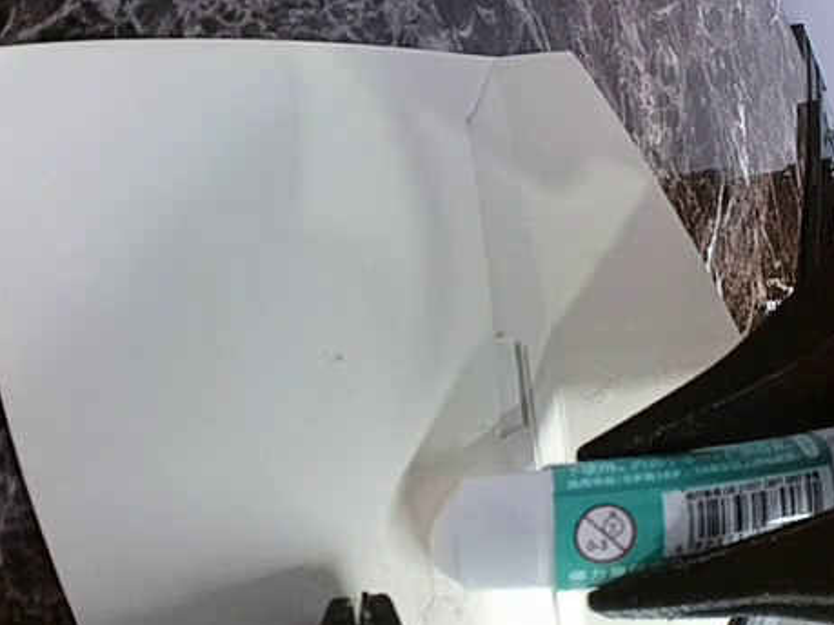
In OpenGL-style texture coordinates with v = 0 at the bottom of the image, which has the smaller v, the small white cap near <493, 536> or the envelope?
the small white cap
To give the envelope more sideways clearance from the small white cap near <493, 536>, which way should the envelope be slid in the image, right or left?
left
If the small white cap near <493, 536> were in the middle of the frame, which direction, left or right, would the camera turn to put the envelope there instead?
left
